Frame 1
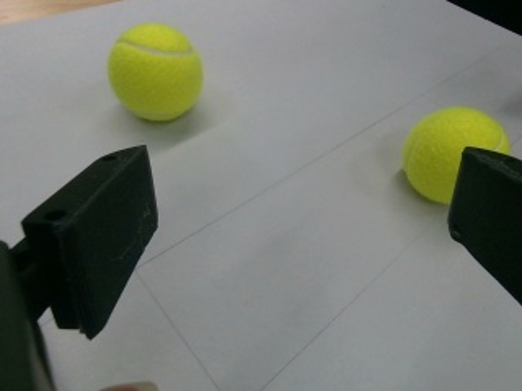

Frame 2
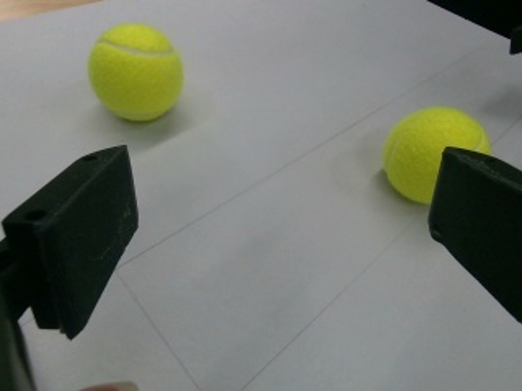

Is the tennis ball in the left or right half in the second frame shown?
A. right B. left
B. left

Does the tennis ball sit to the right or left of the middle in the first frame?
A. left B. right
A. left

